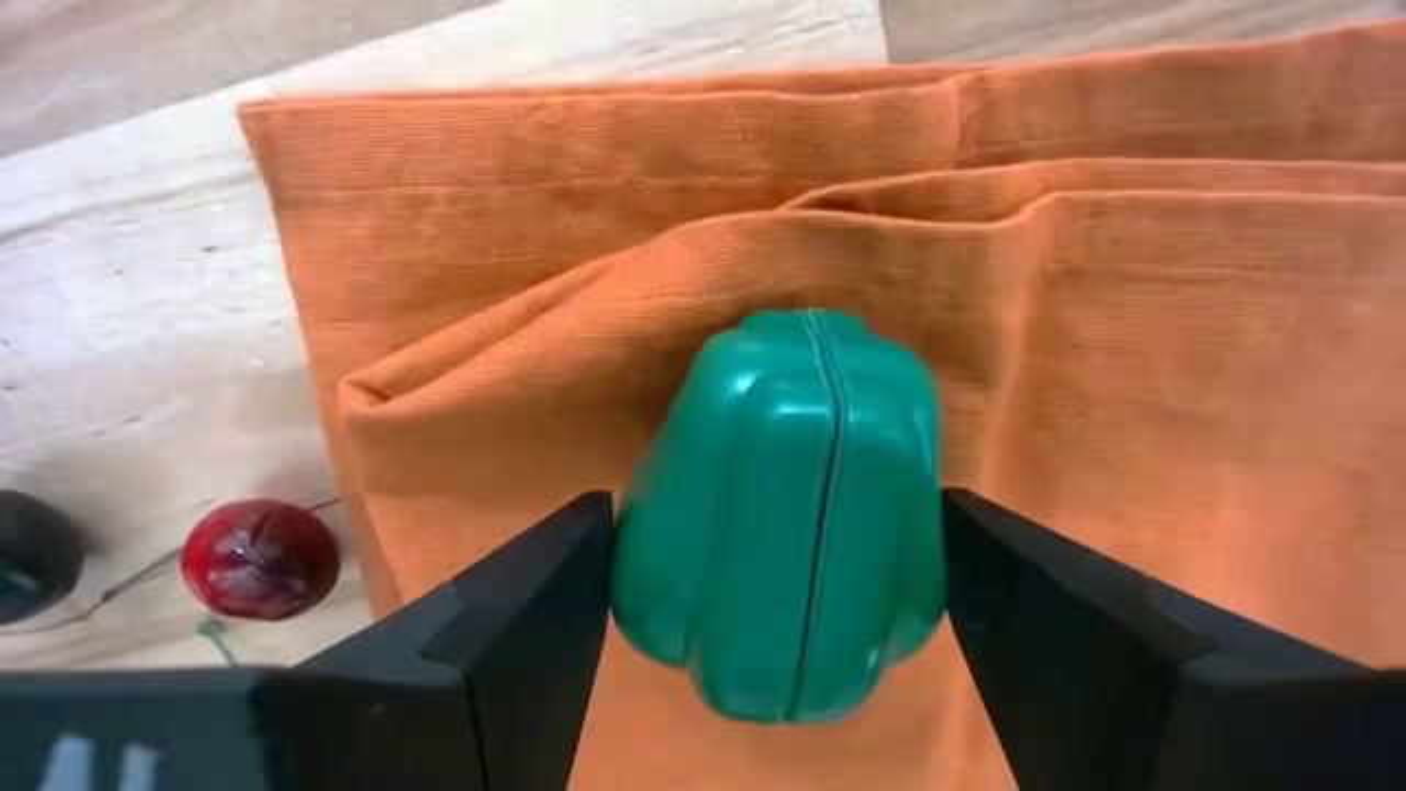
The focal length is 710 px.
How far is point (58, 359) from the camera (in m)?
0.125
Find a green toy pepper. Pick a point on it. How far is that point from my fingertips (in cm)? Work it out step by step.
Where the fingertips would meet: pixel (786, 517), depth ≈ 10.9 cm
Green toy pepper: pixel (783, 517), depth ≈ 8.4 cm
Ahead = object depth − fingertip depth = 8.4 − 10.9 = -2.5 cm
Right of the fingertips ≈ -0.3 cm
Down from the fingertips ≈ -0.4 cm
Straight-line distance = √(ahead² + right² + down²) = √((-2.5)² + (-0.3)² + (-0.4)²) = 2.5 cm
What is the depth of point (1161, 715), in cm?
6.0
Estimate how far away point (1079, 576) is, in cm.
7.4
